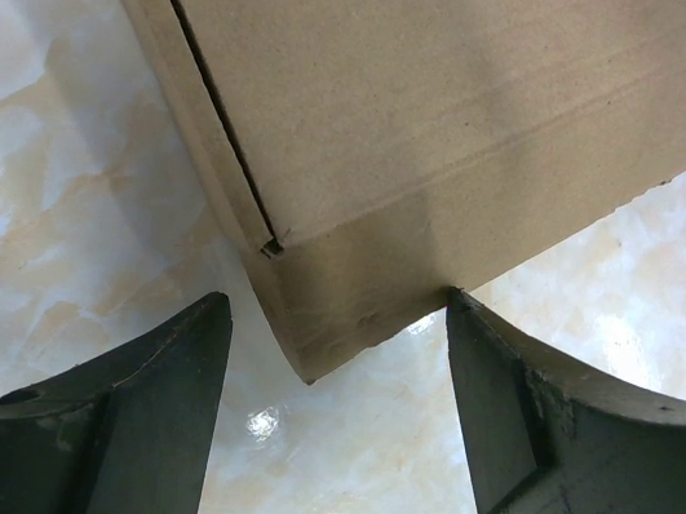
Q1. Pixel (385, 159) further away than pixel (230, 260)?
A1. No.

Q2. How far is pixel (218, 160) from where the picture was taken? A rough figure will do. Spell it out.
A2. Ten centimetres.

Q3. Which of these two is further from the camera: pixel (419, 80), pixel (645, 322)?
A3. Pixel (645, 322).

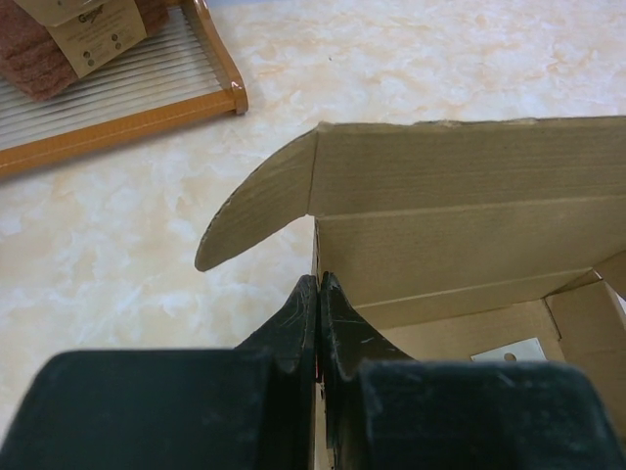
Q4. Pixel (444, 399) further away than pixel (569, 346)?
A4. No.

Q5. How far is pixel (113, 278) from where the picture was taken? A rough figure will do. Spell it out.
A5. Twenty-seven centimetres.

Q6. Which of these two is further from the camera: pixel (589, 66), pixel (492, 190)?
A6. Pixel (589, 66).

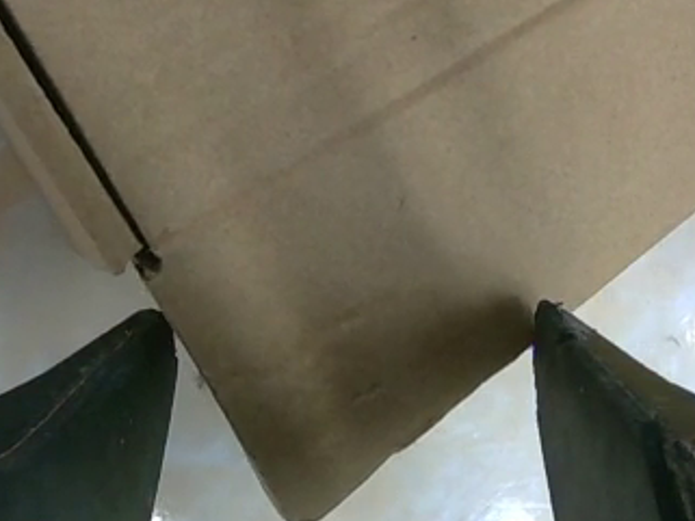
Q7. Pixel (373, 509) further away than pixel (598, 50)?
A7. Yes.

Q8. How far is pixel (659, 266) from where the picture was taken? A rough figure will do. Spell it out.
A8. Twenty-three centimetres.

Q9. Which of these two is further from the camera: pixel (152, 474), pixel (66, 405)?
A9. Pixel (152, 474).

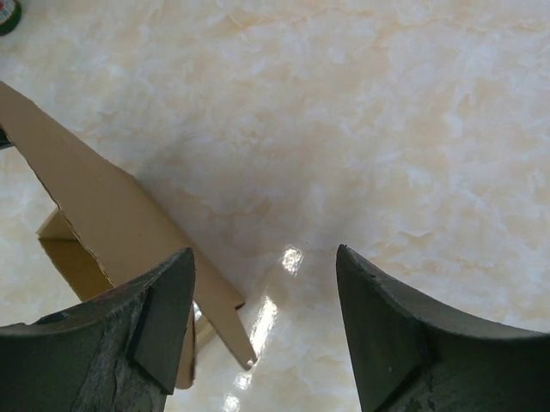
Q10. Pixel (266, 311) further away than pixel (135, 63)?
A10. No.

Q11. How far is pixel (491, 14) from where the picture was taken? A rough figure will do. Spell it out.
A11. Thirty-one centimetres.

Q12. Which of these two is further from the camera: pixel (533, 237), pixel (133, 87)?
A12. Pixel (133, 87).

